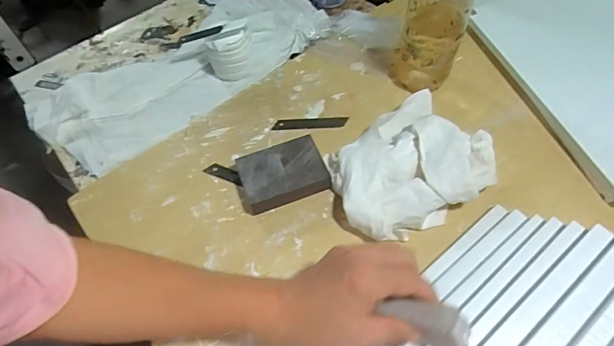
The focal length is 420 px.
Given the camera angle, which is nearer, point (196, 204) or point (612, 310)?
point (612, 310)

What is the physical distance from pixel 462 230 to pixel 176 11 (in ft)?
2.04

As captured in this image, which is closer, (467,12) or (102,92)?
(467,12)

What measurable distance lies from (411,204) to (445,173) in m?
0.05

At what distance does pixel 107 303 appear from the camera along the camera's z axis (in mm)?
318

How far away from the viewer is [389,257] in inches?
13.68

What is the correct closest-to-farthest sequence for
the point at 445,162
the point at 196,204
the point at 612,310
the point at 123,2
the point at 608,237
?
the point at 612,310 → the point at 608,237 → the point at 445,162 → the point at 196,204 → the point at 123,2

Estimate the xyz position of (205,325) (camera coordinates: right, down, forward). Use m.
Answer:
(-0.081, 0.122, 0.337)

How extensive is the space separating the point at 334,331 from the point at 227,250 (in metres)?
0.18

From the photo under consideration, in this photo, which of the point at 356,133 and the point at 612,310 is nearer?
the point at 612,310

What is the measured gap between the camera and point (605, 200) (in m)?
0.48

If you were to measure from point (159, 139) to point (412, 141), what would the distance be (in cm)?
34.1

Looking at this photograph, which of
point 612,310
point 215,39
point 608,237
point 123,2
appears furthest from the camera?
point 123,2

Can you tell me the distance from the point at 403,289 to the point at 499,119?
330 mm

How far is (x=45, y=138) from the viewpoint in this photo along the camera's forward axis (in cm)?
60.3

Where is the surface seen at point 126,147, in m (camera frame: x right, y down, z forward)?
(-0.249, -0.036, 0.581)

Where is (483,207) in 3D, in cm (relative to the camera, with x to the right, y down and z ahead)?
(20.3, 3.9, 48.3)

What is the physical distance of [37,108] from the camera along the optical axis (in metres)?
0.62

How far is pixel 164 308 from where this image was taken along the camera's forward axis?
12.89 inches

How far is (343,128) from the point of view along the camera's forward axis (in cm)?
56.2

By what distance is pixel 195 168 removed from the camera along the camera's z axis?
0.54m

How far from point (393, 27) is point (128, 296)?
48.4cm

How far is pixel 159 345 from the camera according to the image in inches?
16.55
